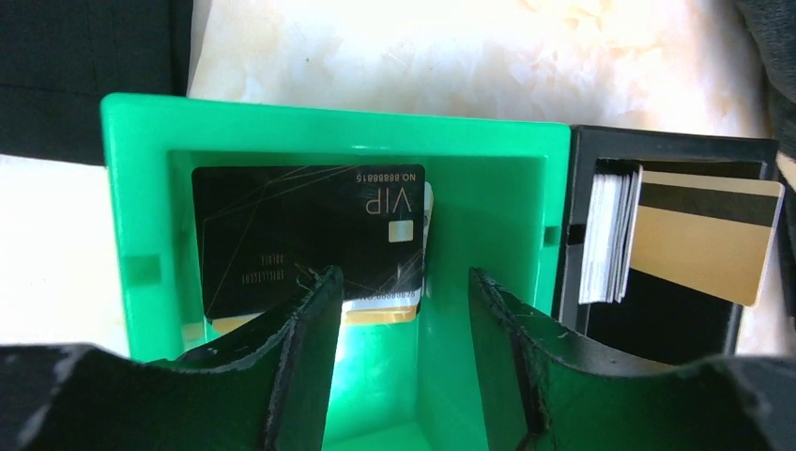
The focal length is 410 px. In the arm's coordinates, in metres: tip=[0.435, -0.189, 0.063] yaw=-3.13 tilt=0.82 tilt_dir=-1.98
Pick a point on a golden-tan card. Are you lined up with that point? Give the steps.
Golden-tan card: at (704, 240)
Spot straight below the gripper: (388, 268)
Gap right in the image ≈ 0.144 m
Gap up in the image ≈ 0.008 m
Image right, in the arm's axes = (cos(yaw), sin(yaw)) = (cos(-3.13), sin(-3.13)) = (-1.000, -0.012)
Image up, in the arm's axes = (-sin(yaw), cos(yaw)) = (0.012, -1.000)
Move = gap right × image right + gap up × image up = 0.144 × (-1.000, -0.012) + 0.008 × (0.012, -1.000) = (-0.144, -0.010) m
Goal = tip + move = (0.435, -0.189) + (-0.144, -0.010) = (0.291, -0.199) m
Distance to move = √((-0.144)² + (-0.010)²) = 0.144 m
Lined up (within 0.02 m)? 0.144 ≥ 0.02, so no
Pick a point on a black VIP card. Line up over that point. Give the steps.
Black VIP card: at (311, 230)
Spot straight below the gripper: (388, 268)
Gap right in the image ≈ -0.031 m
Gap up in the image ≈ 0.017 m
Image right, in the arm's axes = (cos(yaw), sin(yaw)) = (cos(-3.13), sin(-3.13)) = (-1.000, -0.012)
Image up, in the arm's axes = (-sin(yaw), cos(yaw)) = (0.012, -1.000)
Move = gap right × image right + gap up × image up = -0.031 × (-1.000, -0.012) + 0.017 × (0.012, -1.000) = (0.031, -0.017) m
Goal = tip + move = (0.435, -0.189) + (0.031, -0.017) = (0.466, -0.206) m
Distance to move = √(0.031² + (-0.017)²) = 0.035 m
Lined up already (within 0.02 m)? 0.035 ≥ 0.02, so no
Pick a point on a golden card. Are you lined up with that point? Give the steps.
Golden card: at (380, 315)
Spot straight below the gripper: (388, 268)
Gap right in the image ≈ -0.001 m
Gap up in the image ≈ -0.021 m
Image right, in the arm's axes = (cos(yaw), sin(yaw)) = (cos(-3.13), sin(-3.13)) = (-1.000, -0.012)
Image up, in the arm's axes = (-sin(yaw), cos(yaw)) = (0.012, -1.000)
Move = gap right × image right + gap up × image up = -0.001 × (-1.000, -0.012) + (-0.021) × (0.012, -1.000) = (0.001, 0.021) m
Goal = tip + move = (0.435, -0.189) + (0.001, 0.021) = (0.436, -0.168) m
Distance to move = √(0.001² + 0.021²) = 0.021 m
Lined up (within 0.02 m)? 0.021 ≥ 0.02, so no
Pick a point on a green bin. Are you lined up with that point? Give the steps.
Green bin: at (489, 151)
Spot straight below the gripper: (388, 268)
Gap right in the image ≈ 0.010 m
Gap up in the image ≈ 0.045 m
Image right, in the arm's axes = (cos(yaw), sin(yaw)) = (cos(-3.13), sin(-3.13)) = (-1.000, -0.012)
Image up, in the arm's axes = (-sin(yaw), cos(yaw)) = (0.012, -1.000)
Move = gap right × image right + gap up × image up = 0.010 × (-1.000, -0.012) + 0.045 × (0.012, -1.000) = (-0.009, -0.045) m
Goal = tip + move = (0.435, -0.189) + (-0.009, -0.045) = (0.426, -0.234) m
Distance to move = √((-0.009)² + (-0.045)²) = 0.046 m
Lined up (within 0.02 m)? 0.046 ≥ 0.02, so no
